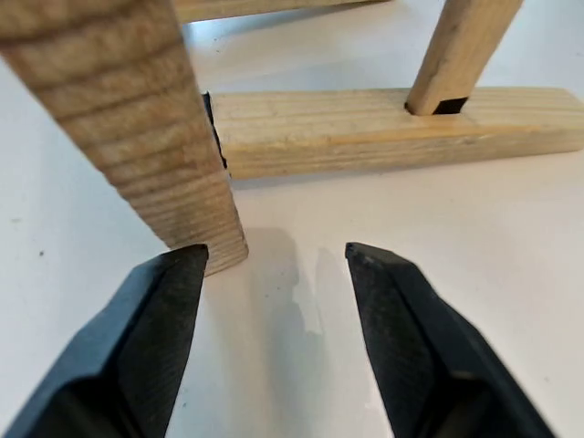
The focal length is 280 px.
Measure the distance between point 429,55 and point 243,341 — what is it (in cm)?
13.8

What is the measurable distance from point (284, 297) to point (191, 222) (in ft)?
0.168

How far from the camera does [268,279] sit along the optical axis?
121 millimetres

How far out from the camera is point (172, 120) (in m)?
0.061

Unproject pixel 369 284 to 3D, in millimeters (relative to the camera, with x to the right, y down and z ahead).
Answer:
(24, 15, 82)

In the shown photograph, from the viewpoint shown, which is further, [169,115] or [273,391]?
[273,391]

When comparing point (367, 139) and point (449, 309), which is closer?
point (449, 309)

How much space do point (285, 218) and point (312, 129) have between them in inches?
1.66

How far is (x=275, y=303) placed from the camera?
116mm

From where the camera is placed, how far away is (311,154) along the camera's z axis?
11.8 cm

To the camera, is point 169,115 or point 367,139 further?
point 367,139

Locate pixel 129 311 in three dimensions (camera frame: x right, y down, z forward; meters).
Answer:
(-0.035, 0.017, 0.061)

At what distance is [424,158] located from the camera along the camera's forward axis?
138 mm

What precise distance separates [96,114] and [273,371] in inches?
3.79

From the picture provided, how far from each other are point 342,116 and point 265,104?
0.034 metres

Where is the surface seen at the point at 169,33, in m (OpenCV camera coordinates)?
(-0.021, -0.036, 0.050)

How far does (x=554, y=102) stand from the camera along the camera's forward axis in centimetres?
14.8

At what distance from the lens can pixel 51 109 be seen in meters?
0.053

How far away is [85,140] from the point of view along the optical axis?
0.193 feet

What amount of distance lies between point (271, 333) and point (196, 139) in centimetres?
7.8

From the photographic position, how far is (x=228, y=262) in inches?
4.53
